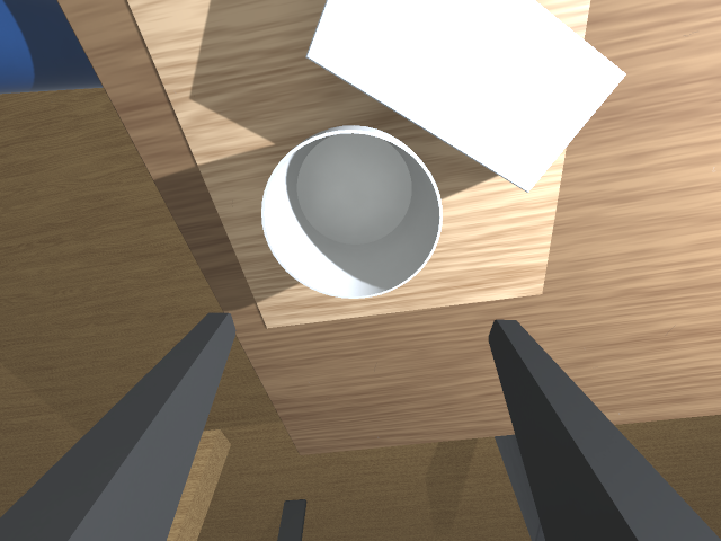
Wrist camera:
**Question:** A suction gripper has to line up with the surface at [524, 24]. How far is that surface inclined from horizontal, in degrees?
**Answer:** Around 0 degrees.

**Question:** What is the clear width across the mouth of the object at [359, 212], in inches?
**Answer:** Around 4.7 inches.

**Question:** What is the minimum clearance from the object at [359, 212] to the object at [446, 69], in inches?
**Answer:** Around 0.5 inches.

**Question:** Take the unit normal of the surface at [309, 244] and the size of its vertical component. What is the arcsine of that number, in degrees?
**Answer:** Around 11 degrees.

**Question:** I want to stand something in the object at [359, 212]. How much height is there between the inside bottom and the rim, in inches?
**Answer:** Around 2.8 inches.

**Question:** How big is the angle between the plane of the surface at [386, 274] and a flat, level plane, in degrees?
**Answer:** Around 86 degrees.

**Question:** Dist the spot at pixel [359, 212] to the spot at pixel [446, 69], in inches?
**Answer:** Around 5.2 inches.

